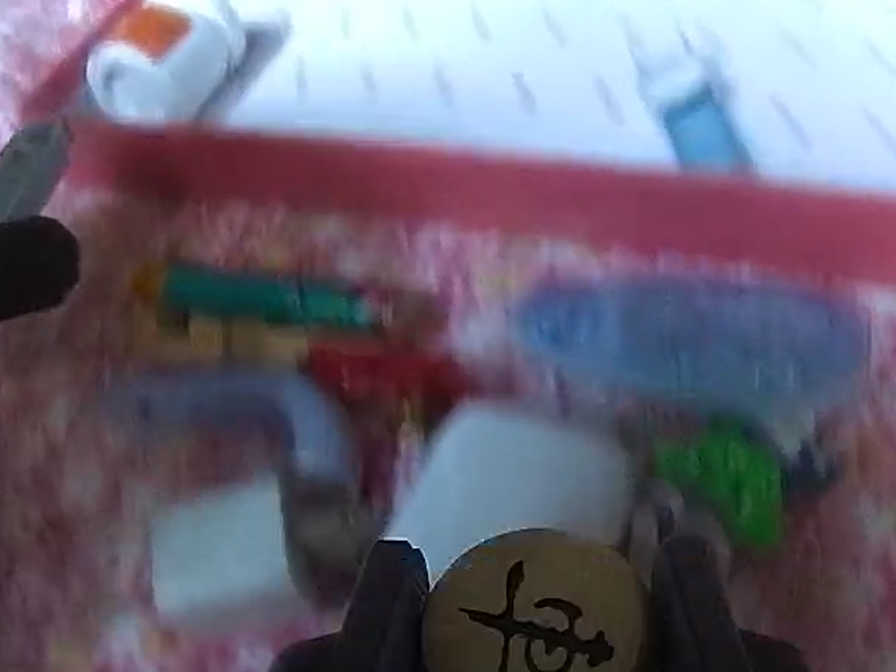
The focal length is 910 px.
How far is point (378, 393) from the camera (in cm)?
19.3
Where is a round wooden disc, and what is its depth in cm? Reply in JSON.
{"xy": [538, 637], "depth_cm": 10.8}
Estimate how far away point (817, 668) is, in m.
0.157
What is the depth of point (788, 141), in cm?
24.1
